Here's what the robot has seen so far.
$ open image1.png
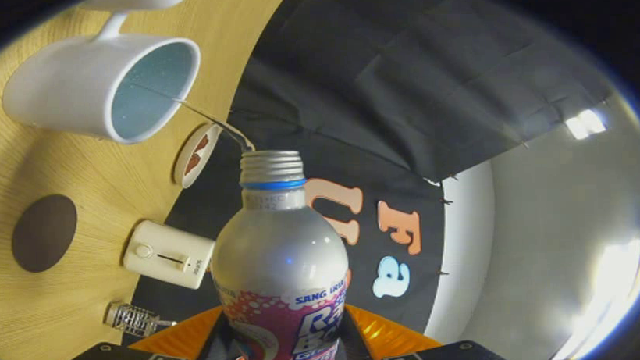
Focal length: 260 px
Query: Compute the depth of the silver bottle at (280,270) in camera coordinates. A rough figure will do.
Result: 9 centimetres
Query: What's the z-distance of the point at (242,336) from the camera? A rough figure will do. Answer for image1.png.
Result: 10 centimetres
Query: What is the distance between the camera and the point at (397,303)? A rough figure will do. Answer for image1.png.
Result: 100 centimetres
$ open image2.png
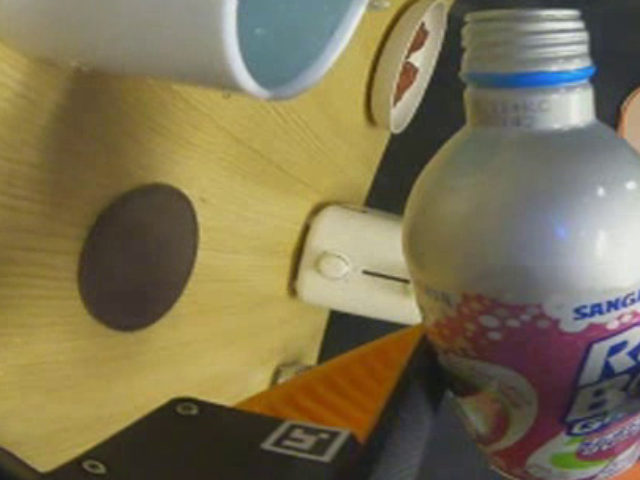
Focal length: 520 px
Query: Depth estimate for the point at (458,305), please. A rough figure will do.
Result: 11 centimetres
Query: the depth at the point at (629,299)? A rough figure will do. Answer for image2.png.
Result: 9 centimetres
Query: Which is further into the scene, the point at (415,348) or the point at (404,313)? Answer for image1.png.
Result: the point at (404,313)
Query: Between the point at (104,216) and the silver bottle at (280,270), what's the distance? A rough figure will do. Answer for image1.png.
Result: 35 centimetres
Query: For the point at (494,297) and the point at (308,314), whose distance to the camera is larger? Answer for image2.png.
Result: the point at (308,314)
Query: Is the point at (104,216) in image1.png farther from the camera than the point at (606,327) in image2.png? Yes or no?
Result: yes
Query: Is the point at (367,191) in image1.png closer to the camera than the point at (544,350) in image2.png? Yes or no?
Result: no
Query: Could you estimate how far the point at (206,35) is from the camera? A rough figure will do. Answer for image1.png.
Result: 31 centimetres
